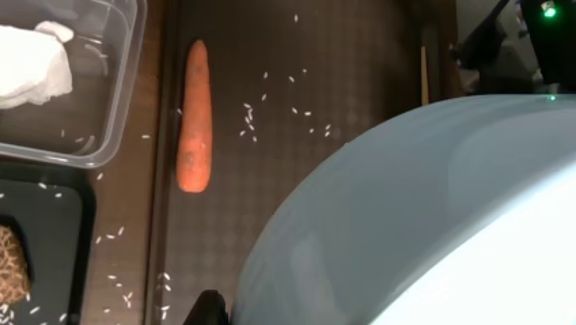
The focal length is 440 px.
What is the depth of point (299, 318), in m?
0.06
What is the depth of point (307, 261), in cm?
7.0
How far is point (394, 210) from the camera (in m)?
0.06
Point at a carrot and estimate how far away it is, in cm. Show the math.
Location: (196, 133)
Edges: (194, 45), (194, 192)
Size in pixels = 192 − 45 = 147 px
True size ≈ 13.2 cm
Depth = focal length × true size ÷ size in pixels = 440 × 13.2 ÷ 147 = 39.5 cm
